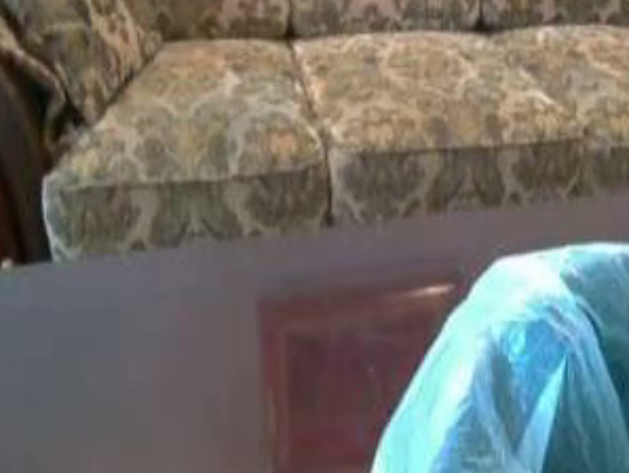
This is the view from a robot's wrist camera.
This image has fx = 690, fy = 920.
From the lens, the spot at pixel (188, 303) is about 2.9 ft away.
The depth offset of the spot at pixel (176, 207) relative to the spot at pixel (378, 239) is 1.1 ft.
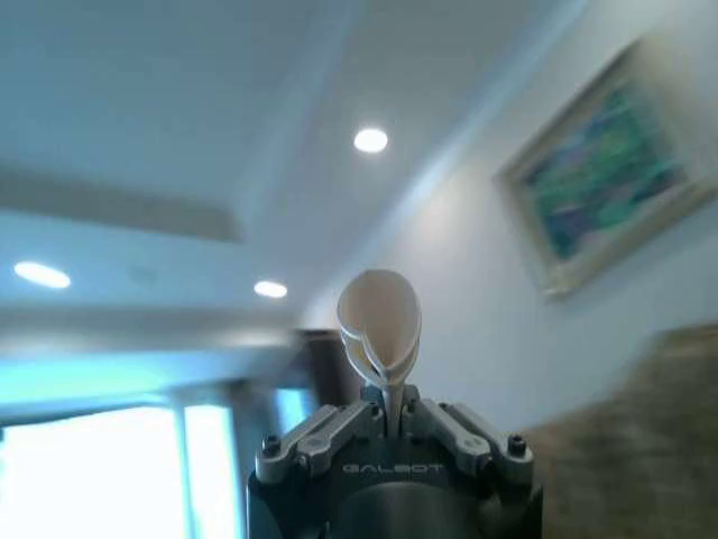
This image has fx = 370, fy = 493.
From the lens, the spot at pixel (176, 277) is about 9.1 ft away.
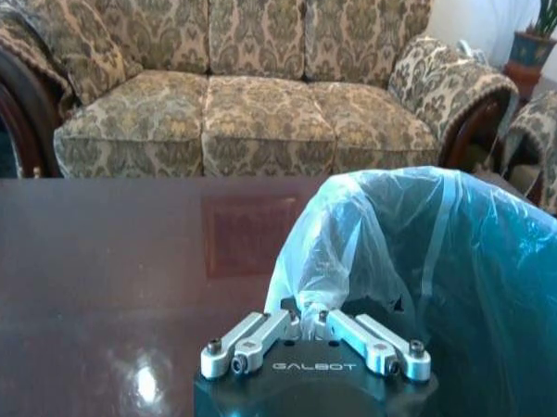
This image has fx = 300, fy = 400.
From the lens, the spot at pixel (246, 273) is about 2.1 ft away.
